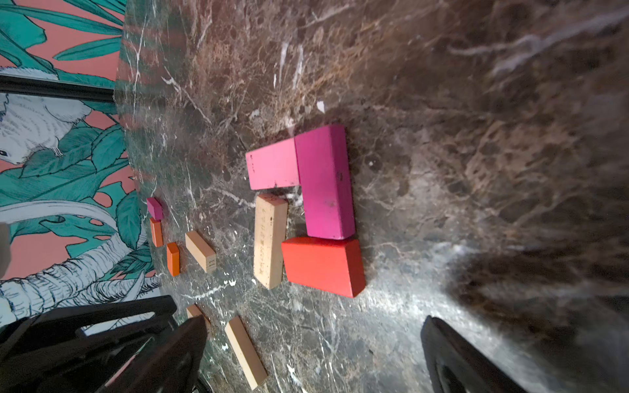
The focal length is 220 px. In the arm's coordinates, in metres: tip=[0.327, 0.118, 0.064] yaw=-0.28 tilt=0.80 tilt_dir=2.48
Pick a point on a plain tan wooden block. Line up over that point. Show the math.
Plain tan wooden block: at (272, 206)
Spot straight below the gripper: (374, 279)
Gap right in the image ≈ -0.078 m
Gap up in the image ≈ 0.032 m
Image right, in the arm's axes = (cos(yaw), sin(yaw)) = (cos(-0.28), sin(-0.28)) = (0.961, -0.276)
Image up, in the arm's axes = (-sin(yaw), cos(yaw)) = (0.276, 0.961)
Move = gap right × image right + gap up × image up = -0.078 × (0.961, -0.276) + 0.032 × (0.276, 0.961) = (-0.066, 0.052) m
Goal = tip + move = (0.327, 0.118) + (-0.066, 0.052) = (0.261, 0.170) m
Distance to move = √((-0.066)² + 0.052²) = 0.084 m
Lined up before moving (within 0.02 m)? 0.084 ≥ 0.02, so no
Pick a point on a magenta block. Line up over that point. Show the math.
Magenta block: at (319, 145)
Spot straight below the gripper: (374, 279)
Gap right in the image ≈ -0.028 m
Gap up in the image ≈ 0.073 m
Image right, in the arm's axes = (cos(yaw), sin(yaw)) = (cos(-0.28), sin(-0.28)) = (0.961, -0.276)
Image up, in the arm's axes = (-sin(yaw), cos(yaw)) = (0.276, 0.961)
Move = gap right × image right + gap up × image up = -0.028 × (0.961, -0.276) + 0.073 × (0.276, 0.961) = (-0.007, 0.078) m
Goal = tip + move = (0.327, 0.118) + (-0.007, 0.078) = (0.320, 0.196) m
Distance to move = √((-0.007)² + 0.078²) = 0.078 m
Lined up before moving (within 0.02 m)? 0.078 ≥ 0.02, so no
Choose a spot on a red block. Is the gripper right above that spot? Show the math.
Red block: at (322, 262)
Spot straight below the gripper: (374, 279)
Gap right in the image ≈ -0.028 m
Gap up in the image ≈ 0.006 m
Image right, in the arm's axes = (cos(yaw), sin(yaw)) = (cos(-0.28), sin(-0.28)) = (0.961, -0.276)
Image up, in the arm's axes = (-sin(yaw), cos(yaw)) = (0.276, 0.961)
Move = gap right × image right + gap up × image up = -0.028 × (0.961, -0.276) + 0.006 × (0.276, 0.961) = (-0.025, 0.013) m
Goal = tip + move = (0.327, 0.118) + (-0.025, 0.013) = (0.302, 0.131) m
Distance to move = √((-0.025)² + 0.013²) = 0.028 m
Lined up (within 0.02 m)? 0.028 ≥ 0.02, so no
